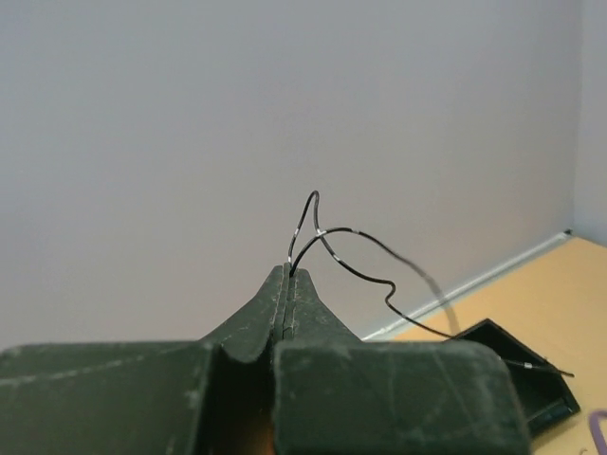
- For this image, is the camera closer to the point at (226,197) or not, when compared with the point at (584,132)?
- yes
- Which has the lower depth value, the point at (576,154) or the point at (543,324)?
- the point at (543,324)
- depth of the point at (550,402)
I need it in centimeters. No need to be exact.
- approx. 59 centimetres
- Estimate the camera's range to the point at (454,242). I need it in centimeters. No need to be exact.
- approx. 82 centimetres
- From the viewpoint of this shot, is the point at (101,202) under 25 centimetres away?
- no
